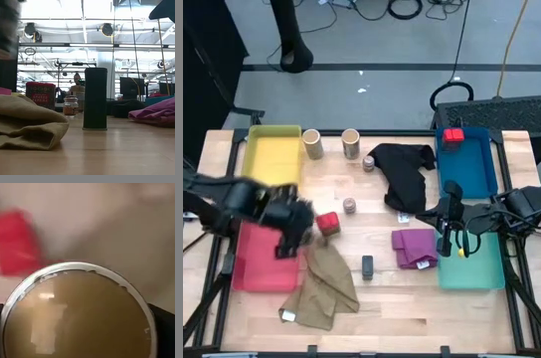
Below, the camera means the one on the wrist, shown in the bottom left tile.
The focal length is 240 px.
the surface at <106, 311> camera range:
9 cm
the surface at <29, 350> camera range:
8 cm
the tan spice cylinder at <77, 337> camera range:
9 cm
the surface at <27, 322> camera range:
9 cm
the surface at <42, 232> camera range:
32 cm
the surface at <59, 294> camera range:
9 cm
